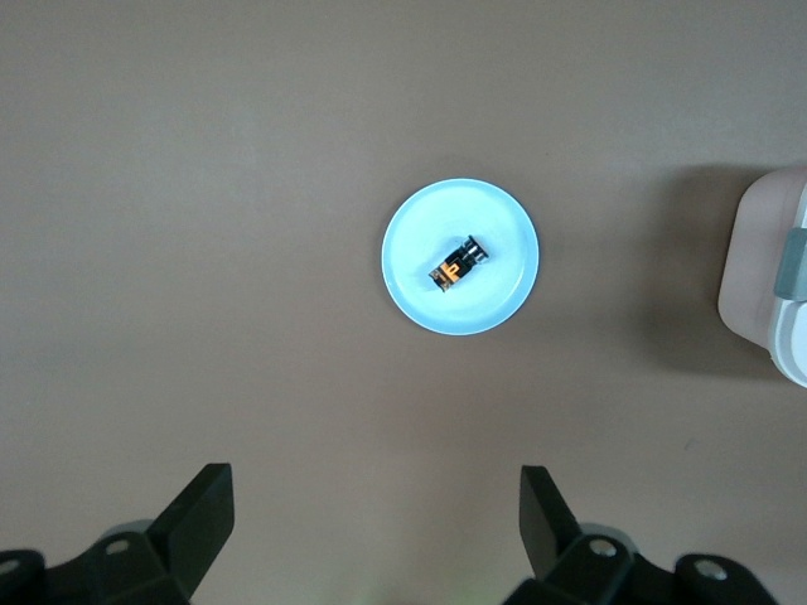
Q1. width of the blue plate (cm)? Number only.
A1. 18.6

